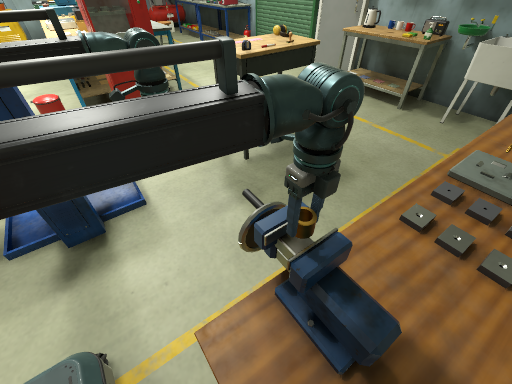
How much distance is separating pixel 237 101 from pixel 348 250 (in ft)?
1.196

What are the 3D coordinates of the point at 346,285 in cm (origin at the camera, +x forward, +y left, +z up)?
(45.2, -16.6, -17.2)

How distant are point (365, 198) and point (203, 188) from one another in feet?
4.492

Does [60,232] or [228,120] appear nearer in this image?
[228,120]

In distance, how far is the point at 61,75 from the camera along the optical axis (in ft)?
0.563

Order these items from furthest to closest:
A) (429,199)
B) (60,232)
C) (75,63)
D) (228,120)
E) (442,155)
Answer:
1. (442,155)
2. (60,232)
3. (429,199)
4. (228,120)
5. (75,63)

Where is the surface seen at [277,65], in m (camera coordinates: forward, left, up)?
(2.072, -0.181, 1.065)

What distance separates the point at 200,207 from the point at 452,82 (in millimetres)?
3629

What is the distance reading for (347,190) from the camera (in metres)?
2.111

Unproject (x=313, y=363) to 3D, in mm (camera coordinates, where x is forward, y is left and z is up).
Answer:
(455, -106, -317)

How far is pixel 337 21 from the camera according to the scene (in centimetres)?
406.9

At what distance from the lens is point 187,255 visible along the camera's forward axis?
163.7 cm

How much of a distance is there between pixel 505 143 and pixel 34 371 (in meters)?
2.342

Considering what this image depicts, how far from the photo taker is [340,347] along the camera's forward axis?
452mm

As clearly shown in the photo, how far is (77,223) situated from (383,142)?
9.469 ft

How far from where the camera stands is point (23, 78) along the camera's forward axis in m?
0.163

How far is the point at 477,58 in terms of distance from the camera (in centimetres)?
251.7

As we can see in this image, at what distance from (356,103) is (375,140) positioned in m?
2.779

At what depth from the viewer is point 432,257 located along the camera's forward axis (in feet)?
2.039

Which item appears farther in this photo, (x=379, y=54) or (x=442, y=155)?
(x=379, y=54)

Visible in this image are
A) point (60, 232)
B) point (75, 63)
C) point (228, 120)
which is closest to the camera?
point (75, 63)

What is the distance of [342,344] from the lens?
1.455ft

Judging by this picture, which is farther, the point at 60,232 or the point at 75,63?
the point at 60,232
